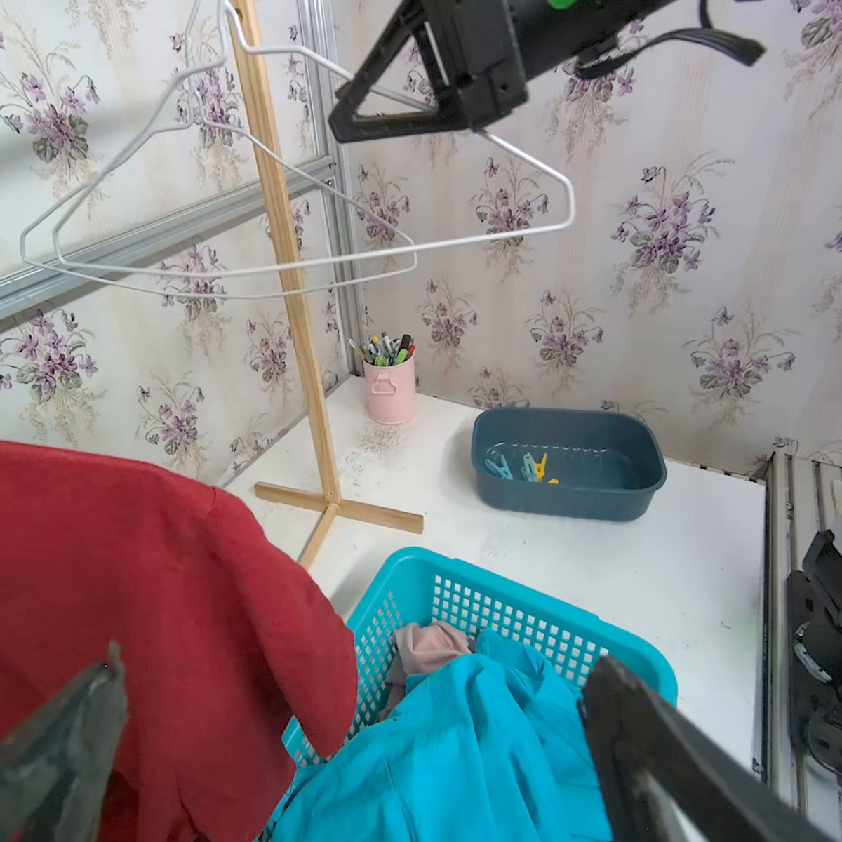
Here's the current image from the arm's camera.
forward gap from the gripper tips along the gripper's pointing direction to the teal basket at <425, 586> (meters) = 0.310
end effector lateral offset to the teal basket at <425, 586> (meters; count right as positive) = 0.076
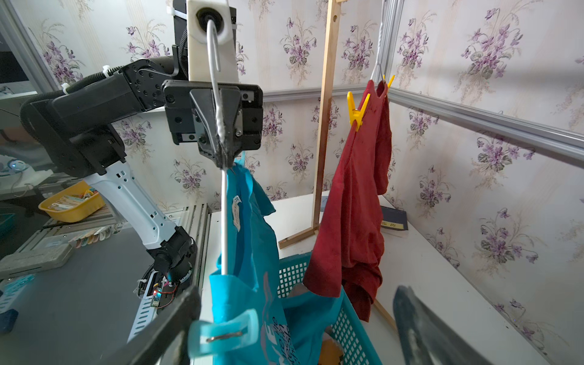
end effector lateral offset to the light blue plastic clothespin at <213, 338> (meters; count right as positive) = -0.035
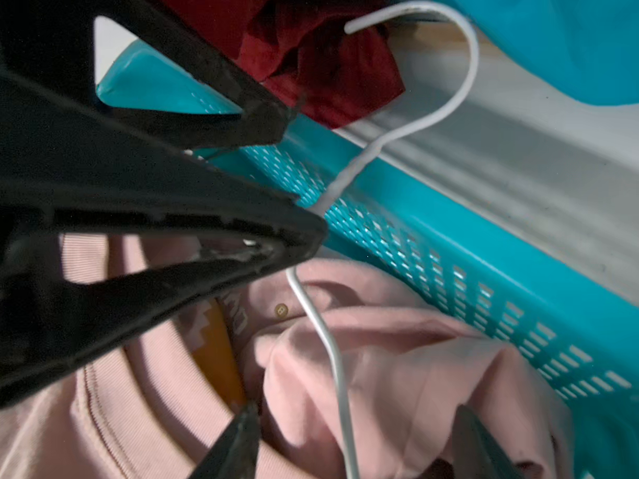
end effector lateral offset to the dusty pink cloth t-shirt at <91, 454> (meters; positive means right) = -0.111
